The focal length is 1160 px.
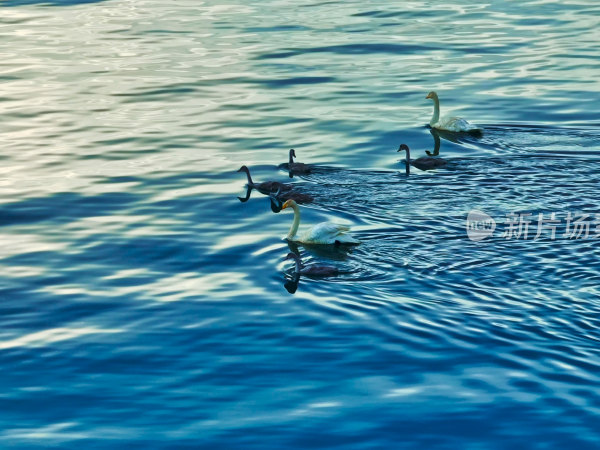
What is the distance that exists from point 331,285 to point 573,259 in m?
3.20

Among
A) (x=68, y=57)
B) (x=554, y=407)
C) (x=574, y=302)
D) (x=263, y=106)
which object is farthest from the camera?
(x=68, y=57)

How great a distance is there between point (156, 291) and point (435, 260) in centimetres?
373

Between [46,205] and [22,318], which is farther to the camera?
[46,205]

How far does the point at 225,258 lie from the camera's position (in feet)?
54.4

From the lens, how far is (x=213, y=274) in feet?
52.4

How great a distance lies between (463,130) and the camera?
22.3 meters

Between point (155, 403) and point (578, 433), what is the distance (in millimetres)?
4301

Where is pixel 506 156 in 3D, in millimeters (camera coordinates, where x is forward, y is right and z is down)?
(20633, 3671, -1218)

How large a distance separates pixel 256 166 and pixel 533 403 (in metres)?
10.7

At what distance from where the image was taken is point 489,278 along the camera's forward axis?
580 inches

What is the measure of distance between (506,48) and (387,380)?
2115 cm

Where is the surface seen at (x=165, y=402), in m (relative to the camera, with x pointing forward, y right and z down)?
(12.12, -1.41, 1.86)

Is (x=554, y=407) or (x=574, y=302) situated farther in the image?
(x=574, y=302)

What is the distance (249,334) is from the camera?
1382cm

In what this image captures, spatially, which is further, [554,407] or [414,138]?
[414,138]

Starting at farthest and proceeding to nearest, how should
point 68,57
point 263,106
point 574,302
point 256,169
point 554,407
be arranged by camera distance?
point 68,57 → point 263,106 → point 256,169 → point 574,302 → point 554,407

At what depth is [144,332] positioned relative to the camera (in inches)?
553

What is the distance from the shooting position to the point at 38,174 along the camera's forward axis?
21.6 meters

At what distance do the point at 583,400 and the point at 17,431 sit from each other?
18.7 ft

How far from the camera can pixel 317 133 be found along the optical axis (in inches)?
935

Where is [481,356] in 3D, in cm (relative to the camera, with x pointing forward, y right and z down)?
(1276, 200, 145)

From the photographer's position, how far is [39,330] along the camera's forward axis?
14.2m
